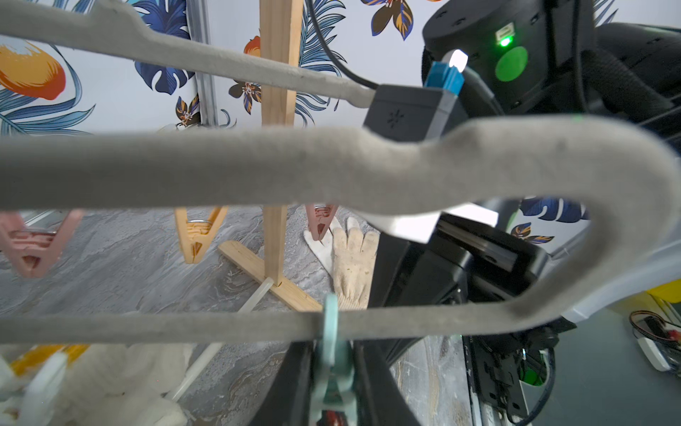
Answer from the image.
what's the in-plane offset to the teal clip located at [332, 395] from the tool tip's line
left: 0.1 cm; down: 0.8 cm
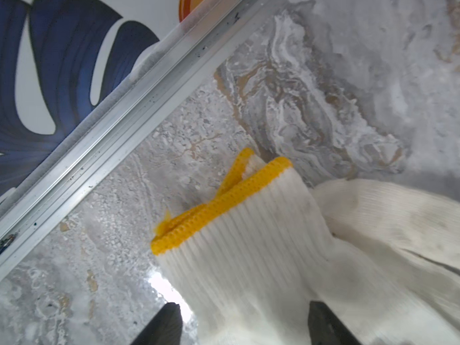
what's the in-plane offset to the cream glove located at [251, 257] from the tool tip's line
right: 0.3 cm; up: 1.2 cm
